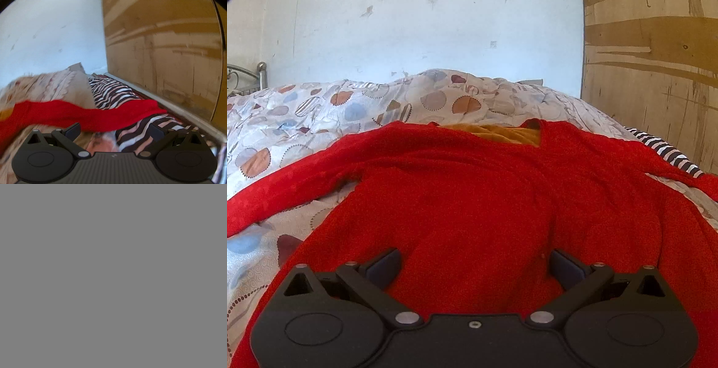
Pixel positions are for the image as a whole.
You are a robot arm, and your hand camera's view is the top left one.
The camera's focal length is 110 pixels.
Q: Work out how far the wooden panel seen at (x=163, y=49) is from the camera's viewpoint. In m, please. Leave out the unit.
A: 0.442
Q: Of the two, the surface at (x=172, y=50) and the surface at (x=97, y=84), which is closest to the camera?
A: surface at (x=172, y=50)
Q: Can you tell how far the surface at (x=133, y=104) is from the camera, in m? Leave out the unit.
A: 0.312
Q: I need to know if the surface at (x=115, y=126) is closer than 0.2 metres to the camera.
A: No
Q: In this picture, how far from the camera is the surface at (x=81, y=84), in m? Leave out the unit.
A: 0.498
